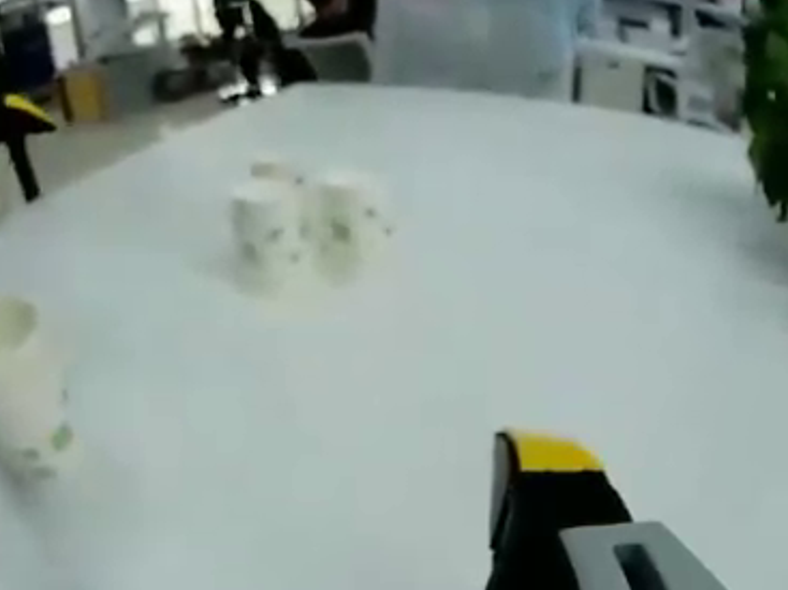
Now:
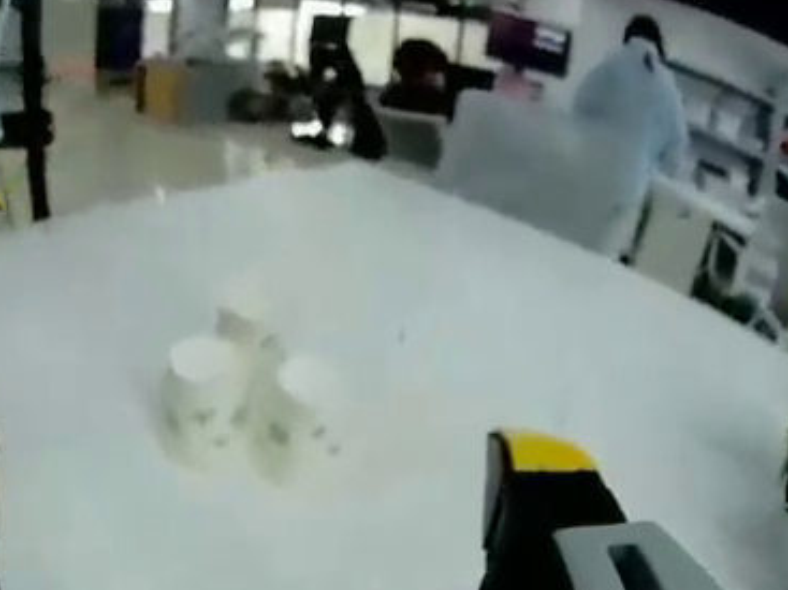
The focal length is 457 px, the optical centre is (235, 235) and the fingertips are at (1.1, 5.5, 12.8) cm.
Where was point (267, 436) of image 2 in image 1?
[331, 239]
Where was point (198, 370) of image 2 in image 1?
[262, 195]
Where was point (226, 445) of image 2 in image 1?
[299, 259]
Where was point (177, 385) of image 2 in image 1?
[248, 213]
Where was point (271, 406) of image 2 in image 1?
[328, 211]
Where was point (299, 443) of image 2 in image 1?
[359, 230]
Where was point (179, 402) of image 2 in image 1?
[253, 229]
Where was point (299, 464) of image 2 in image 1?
[362, 255]
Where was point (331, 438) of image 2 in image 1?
[383, 220]
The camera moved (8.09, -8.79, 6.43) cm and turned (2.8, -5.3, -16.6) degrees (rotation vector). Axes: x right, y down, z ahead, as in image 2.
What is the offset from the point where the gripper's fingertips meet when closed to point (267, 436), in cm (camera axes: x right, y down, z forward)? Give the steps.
In image 1: (331, 239)
Lens distortion: too large to triangulate
Depth ~ 28.8 cm
Right of the camera ~ 2.1 cm
Down from the camera ~ 13.6 cm
Offset = (right, down, depth) - fingertips = (2.1, 13.6, 28.8) - (1.1, 5.5, 12.8) = (1.0, 8.1, 16.0) cm
Between the fingers? no
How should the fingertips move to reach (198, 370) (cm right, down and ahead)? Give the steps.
In image 1: (262, 195)
Lens distortion: small
With the camera's turn undone = (262, 195) rotated by (-2.8, 5.3, 16.6) degrees = (311, 232)
Parallax in y = 232 - 370 = -138 px
Pixels from centre = 232 - 235 = -3 px
Depth = (focal length * move down - pixels from centre * move ahead) / parallax = (457 * (-8.79) - (-3) * 6.43) / (-138) = (-4017.03 - (-19.29)) / (-138) = -3997.74 / (-138) = 29.0 cm
Right of the camera ~ -2.4 cm
Down from the camera ~ 8.8 cm
Offset = (right, down, depth) - fingertips = (-2.4, 8.8, 29.0) - (1.1, 5.5, 12.8) = (-3.5, 3.3, 16.2) cm
Between the fingers? no
